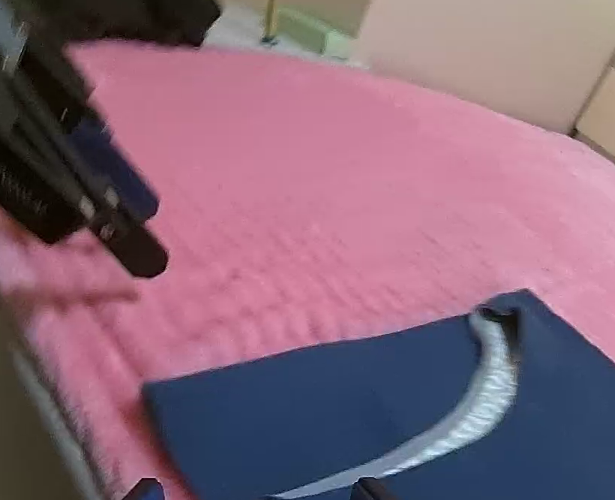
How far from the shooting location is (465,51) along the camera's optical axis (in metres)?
1.066

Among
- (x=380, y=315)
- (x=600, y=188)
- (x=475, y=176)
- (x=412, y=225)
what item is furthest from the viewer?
(x=600, y=188)

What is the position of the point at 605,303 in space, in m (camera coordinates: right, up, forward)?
(0.258, -0.035, 0.432)

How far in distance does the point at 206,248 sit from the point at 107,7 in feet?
1.530

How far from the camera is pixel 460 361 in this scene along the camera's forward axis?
265 mm

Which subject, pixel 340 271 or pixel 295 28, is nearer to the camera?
pixel 340 271

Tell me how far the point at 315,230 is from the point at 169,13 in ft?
1.491

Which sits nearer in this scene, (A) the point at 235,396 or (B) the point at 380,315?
(A) the point at 235,396

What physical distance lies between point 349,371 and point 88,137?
0.493 feet

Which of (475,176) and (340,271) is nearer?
(340,271)

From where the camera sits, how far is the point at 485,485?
19.8 centimetres

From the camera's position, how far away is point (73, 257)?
0.236 m

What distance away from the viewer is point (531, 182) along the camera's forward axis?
67.3 centimetres

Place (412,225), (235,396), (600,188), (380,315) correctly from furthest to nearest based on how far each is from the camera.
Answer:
(600,188), (412,225), (380,315), (235,396)

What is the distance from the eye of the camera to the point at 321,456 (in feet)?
0.606

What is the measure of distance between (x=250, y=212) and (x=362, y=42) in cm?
71.7

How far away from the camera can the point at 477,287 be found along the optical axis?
1.143ft

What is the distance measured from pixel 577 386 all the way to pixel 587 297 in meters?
0.156

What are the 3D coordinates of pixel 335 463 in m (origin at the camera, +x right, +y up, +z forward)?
(0.011, -0.073, 0.184)

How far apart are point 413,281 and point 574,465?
13.7 centimetres

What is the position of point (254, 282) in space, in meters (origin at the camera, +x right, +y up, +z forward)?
(-0.025, -0.015, 0.263)

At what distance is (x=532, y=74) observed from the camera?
4.083 ft

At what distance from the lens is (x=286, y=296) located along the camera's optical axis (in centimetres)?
26.2
